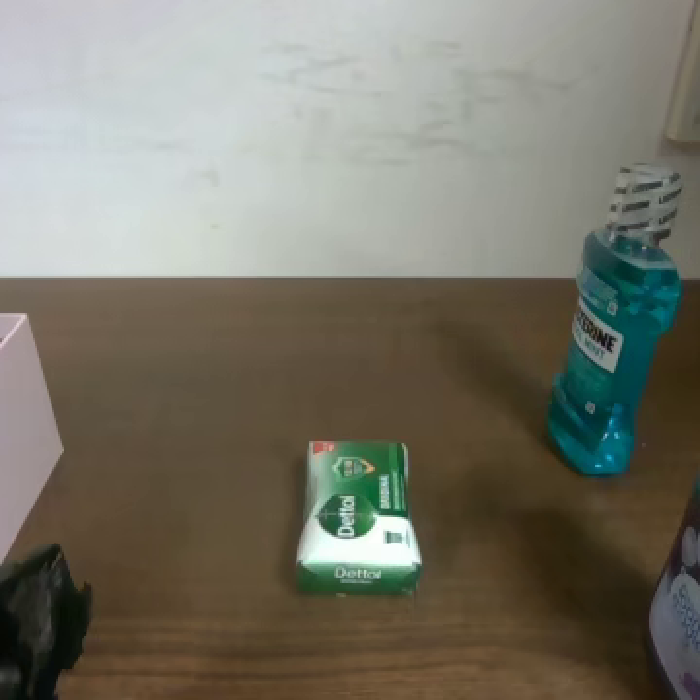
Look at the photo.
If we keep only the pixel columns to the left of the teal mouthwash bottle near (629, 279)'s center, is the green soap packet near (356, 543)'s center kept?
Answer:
yes
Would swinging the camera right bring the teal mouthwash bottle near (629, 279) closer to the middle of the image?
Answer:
yes
